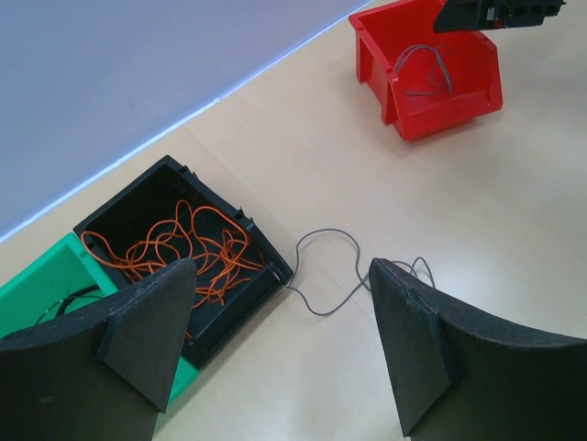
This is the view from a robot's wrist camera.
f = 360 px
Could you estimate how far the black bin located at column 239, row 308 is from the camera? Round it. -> approximately 0.32 meters
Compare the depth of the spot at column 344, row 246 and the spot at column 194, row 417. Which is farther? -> the spot at column 344, row 246
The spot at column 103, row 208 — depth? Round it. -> approximately 0.35 meters
